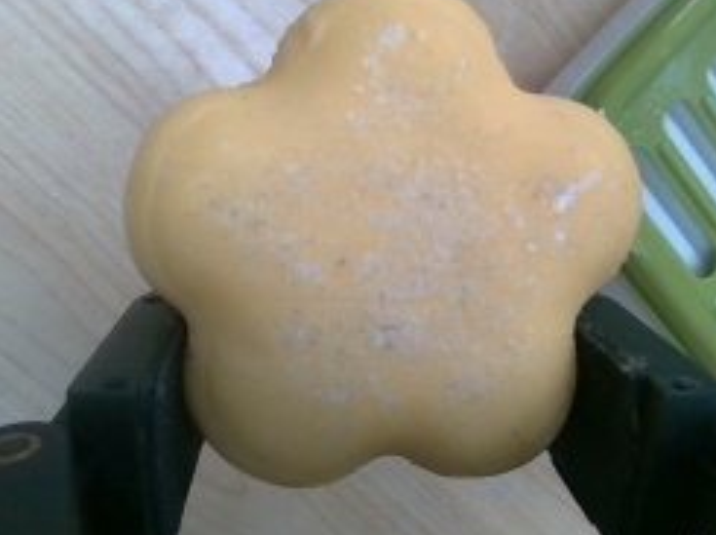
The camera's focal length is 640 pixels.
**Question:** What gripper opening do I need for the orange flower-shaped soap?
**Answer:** ~63 mm

